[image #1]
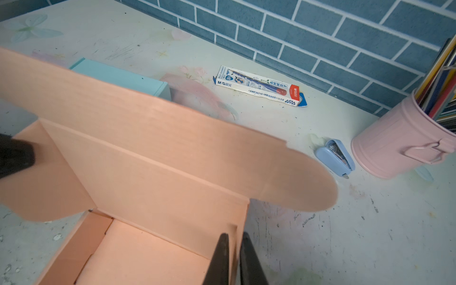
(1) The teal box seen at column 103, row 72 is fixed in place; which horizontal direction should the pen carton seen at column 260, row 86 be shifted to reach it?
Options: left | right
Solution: left
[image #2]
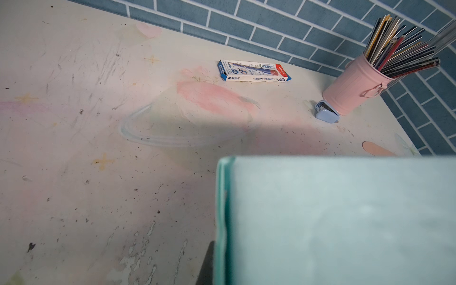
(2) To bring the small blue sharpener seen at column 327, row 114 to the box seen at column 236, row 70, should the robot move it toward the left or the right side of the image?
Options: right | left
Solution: left
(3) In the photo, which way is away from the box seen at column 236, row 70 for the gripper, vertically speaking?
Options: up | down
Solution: down
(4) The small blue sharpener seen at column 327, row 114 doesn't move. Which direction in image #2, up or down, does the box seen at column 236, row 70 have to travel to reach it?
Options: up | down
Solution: down
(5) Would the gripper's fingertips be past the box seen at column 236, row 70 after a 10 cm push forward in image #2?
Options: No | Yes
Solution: No
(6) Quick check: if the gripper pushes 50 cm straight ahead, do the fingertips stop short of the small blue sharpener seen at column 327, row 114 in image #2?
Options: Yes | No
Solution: No
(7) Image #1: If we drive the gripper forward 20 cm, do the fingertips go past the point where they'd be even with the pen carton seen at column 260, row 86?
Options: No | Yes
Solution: No
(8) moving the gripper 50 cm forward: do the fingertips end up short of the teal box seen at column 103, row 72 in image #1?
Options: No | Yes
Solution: No
